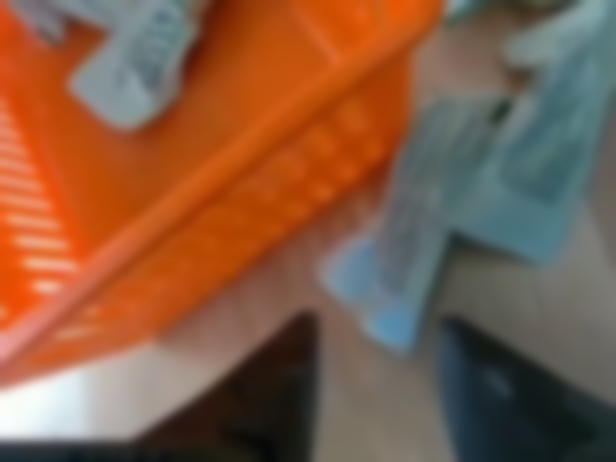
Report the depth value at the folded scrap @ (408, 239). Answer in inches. approximately 4.4in
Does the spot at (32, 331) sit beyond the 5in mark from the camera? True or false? false
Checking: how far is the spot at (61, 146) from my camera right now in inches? approximately 6.3in
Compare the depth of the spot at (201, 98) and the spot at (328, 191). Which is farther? the spot at (201, 98)
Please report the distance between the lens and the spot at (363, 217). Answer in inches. approximately 4.8in
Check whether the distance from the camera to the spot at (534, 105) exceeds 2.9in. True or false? true
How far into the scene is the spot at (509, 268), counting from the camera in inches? approximately 4.2in
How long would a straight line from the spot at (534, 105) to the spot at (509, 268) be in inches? approximately 1.3in
